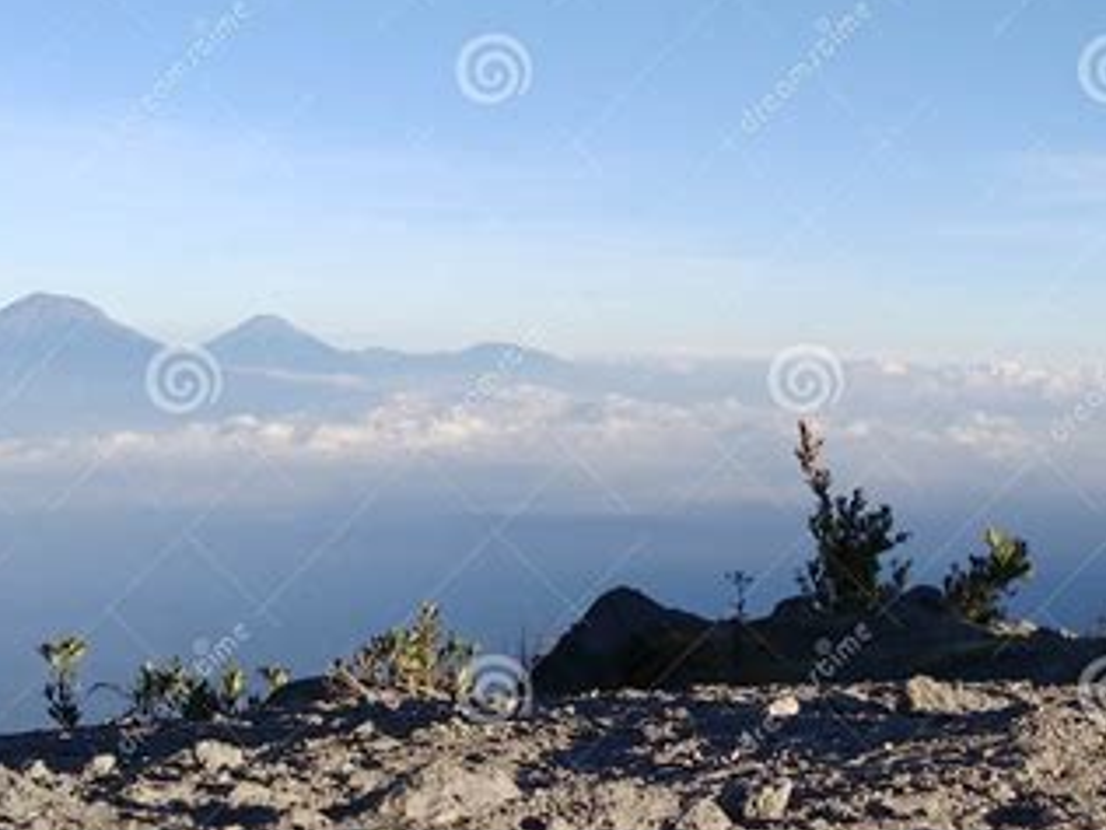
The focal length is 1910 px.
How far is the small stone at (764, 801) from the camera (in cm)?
954.7
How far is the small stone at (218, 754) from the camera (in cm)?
1040.6
